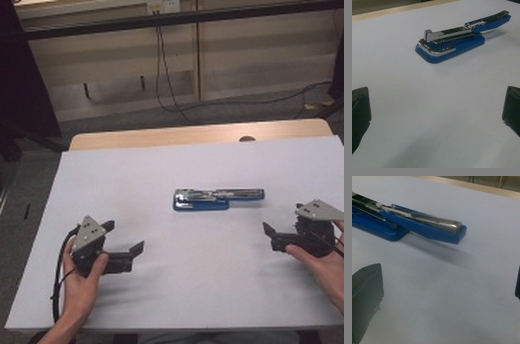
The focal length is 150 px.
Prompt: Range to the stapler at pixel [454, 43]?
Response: 10.6 inches.

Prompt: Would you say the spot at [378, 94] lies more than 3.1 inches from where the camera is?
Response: Yes.

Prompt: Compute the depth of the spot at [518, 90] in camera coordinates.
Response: 3.5 inches.

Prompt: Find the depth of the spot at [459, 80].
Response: 8.7 inches.

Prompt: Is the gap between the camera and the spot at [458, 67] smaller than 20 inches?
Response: Yes.

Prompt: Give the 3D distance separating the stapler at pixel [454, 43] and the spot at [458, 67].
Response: 2.0 inches.

